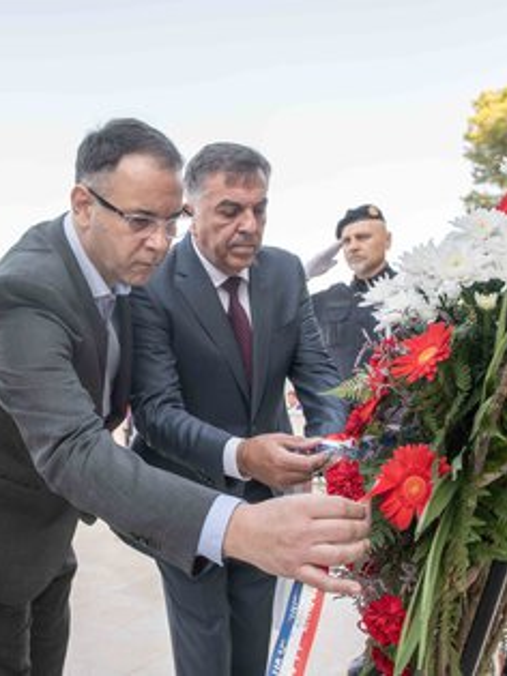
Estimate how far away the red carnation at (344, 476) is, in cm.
135.3
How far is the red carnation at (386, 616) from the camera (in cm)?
116.3
